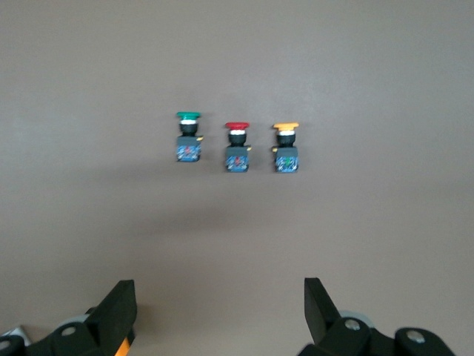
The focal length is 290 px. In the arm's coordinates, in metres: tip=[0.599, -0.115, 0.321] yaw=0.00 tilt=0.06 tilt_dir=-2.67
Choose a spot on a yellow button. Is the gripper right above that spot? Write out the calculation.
Yellow button: at (285, 144)
Going straight down, the gripper lands at: (240, 186)
Gap right in the image: about 0.073 m
Gap up in the image: about 0.070 m
Image right, in the arm's axes = (cos(yaw), sin(yaw)) = (cos(0.00), sin(0.00)) = (1.000, 0.000)
Image up, in the arm's axes = (-sin(yaw), cos(yaw)) = (0.000, 1.000)
Move = gap right * image right + gap up * image up = 0.073 * (1.000, 0.000) + 0.070 * (0.000, 1.000) = (0.073, 0.070) m
Target = tip + move = (0.599, -0.115) + (0.073, 0.070) = (0.672, -0.045) m
Length of the move = sqrt(0.073^2 + 0.070^2) = 0.101 m
Lined up (within 0.02 m)? 0.101 >= 0.02, so no
